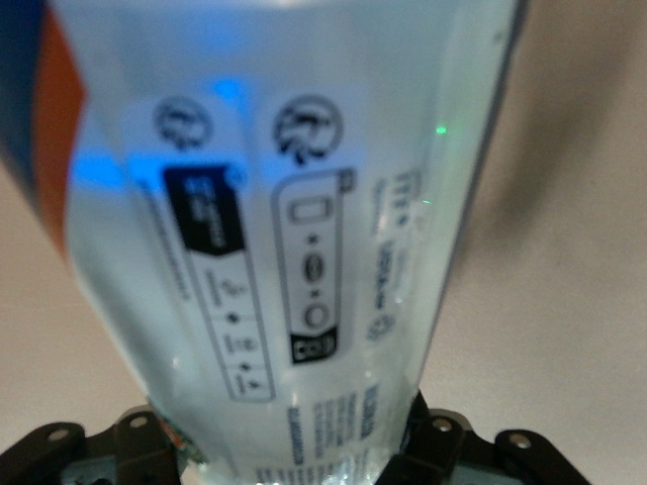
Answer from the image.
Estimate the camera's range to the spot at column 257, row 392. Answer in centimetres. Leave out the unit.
6
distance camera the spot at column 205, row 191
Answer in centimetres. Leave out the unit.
4
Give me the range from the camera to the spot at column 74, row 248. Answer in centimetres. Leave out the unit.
6
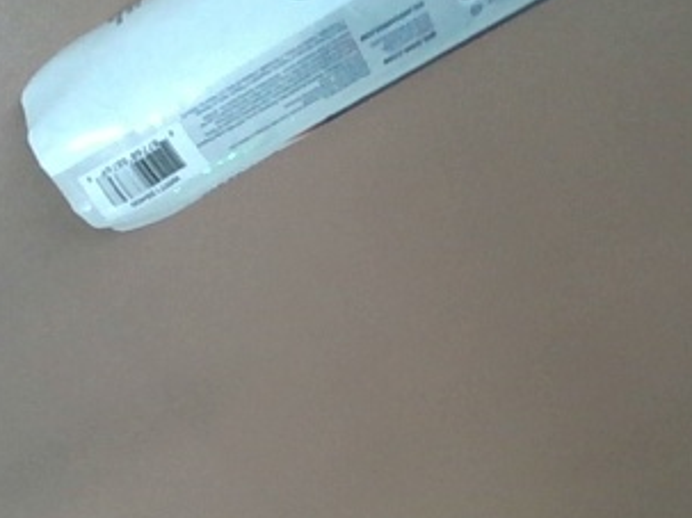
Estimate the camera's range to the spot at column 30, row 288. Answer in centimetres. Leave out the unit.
41
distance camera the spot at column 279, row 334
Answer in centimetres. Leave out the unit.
43
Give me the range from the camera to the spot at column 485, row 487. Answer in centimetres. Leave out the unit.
47
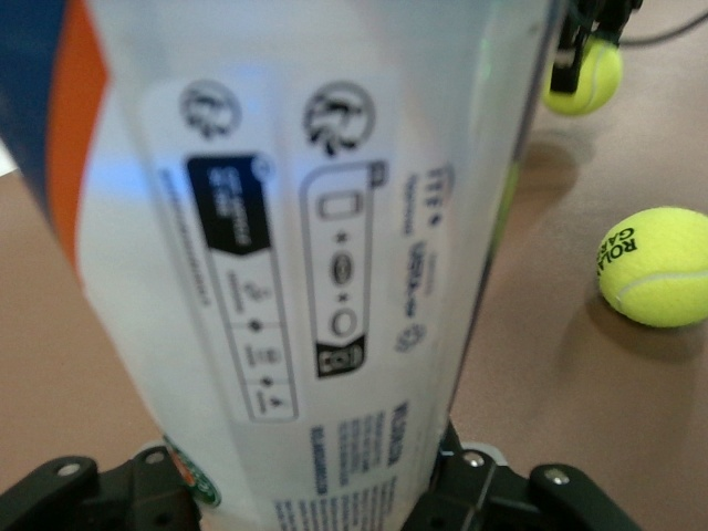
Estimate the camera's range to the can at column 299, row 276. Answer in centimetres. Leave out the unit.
5
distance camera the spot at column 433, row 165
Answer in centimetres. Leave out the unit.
5
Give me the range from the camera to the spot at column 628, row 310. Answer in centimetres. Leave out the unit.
25
